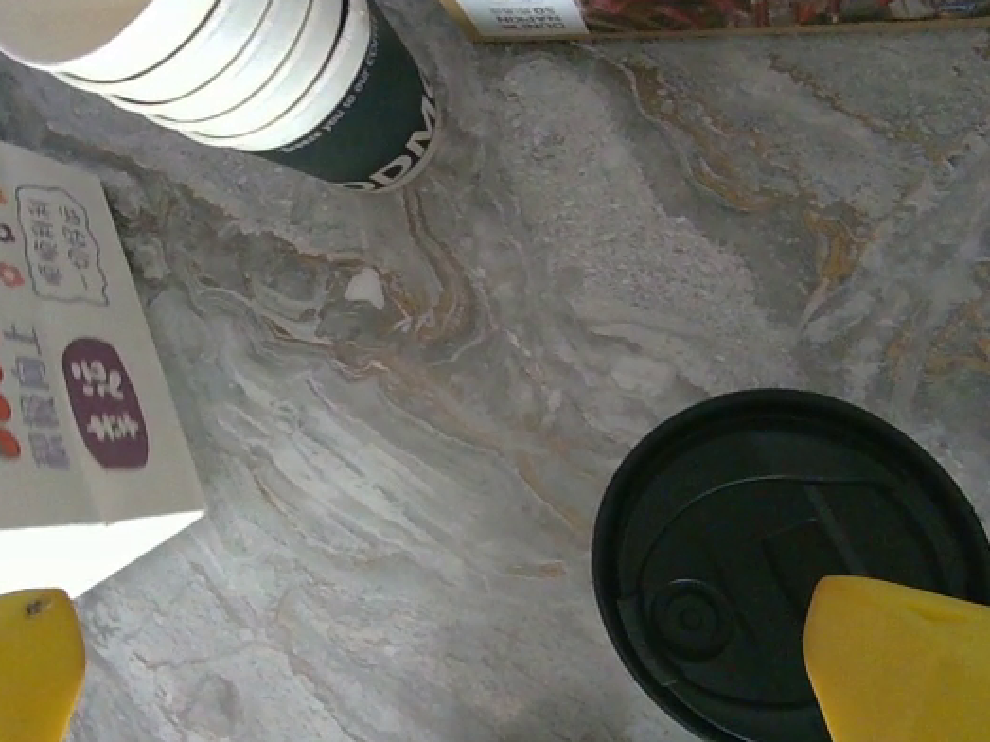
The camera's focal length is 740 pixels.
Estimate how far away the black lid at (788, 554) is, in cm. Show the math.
Real span ≈ 8.7 cm
Endpoints: (648, 695), (906, 437)
Span in the image = √((906 - 648)² + (695 - 437)²) = 365 px
Distance from the camera = focal length × real span / span in the image = 740 × 8.7 / 365 = 17.6 cm
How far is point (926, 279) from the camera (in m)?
0.264
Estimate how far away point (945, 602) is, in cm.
8.2
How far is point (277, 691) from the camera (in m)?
0.350
